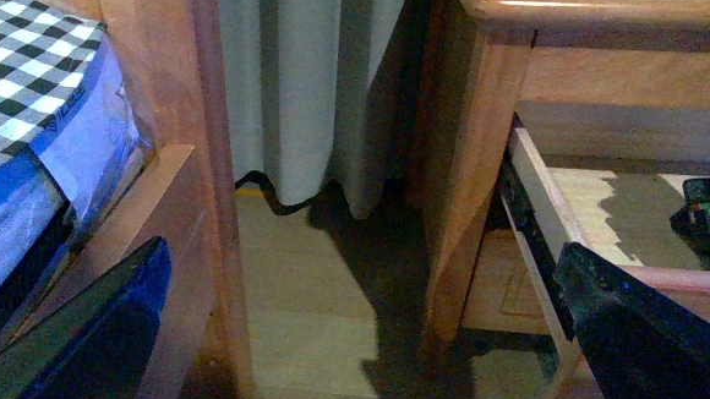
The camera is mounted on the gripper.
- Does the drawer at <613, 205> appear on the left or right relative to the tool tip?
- Right
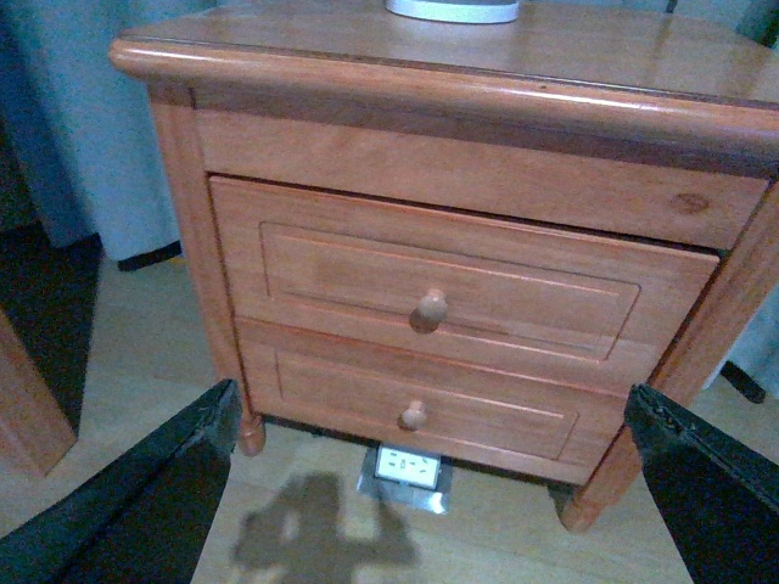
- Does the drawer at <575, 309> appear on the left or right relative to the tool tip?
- Right
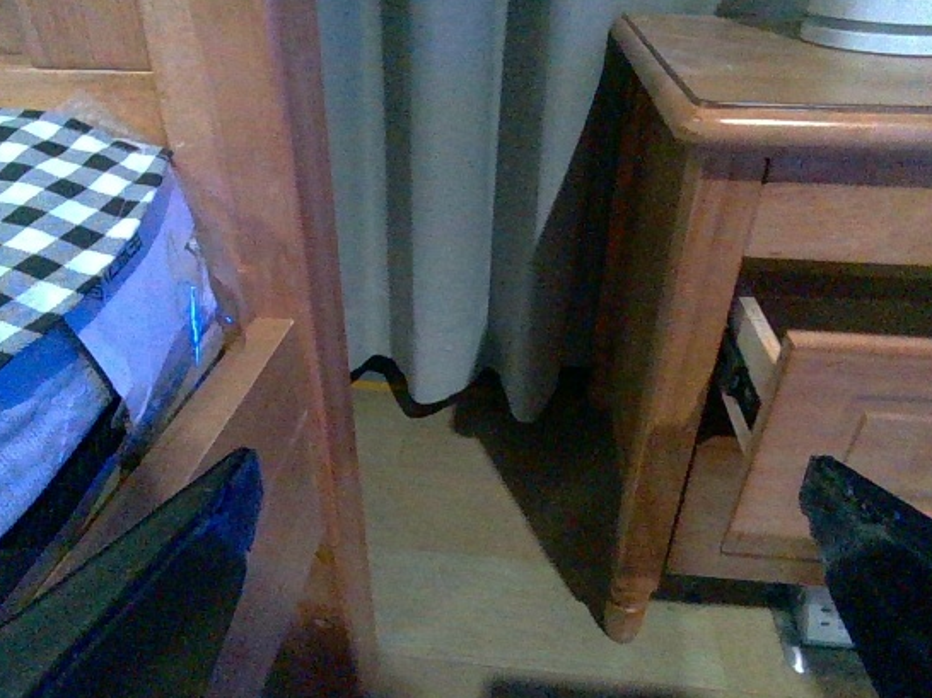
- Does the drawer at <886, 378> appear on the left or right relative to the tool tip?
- Right
